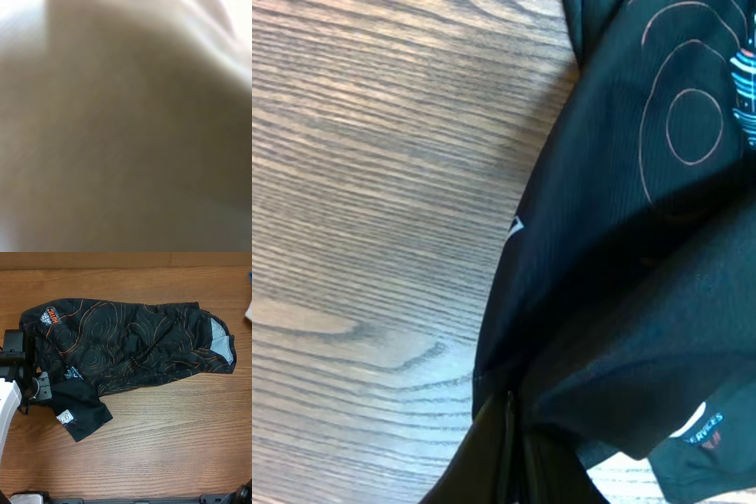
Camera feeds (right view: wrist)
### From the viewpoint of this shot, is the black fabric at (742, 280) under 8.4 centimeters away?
no

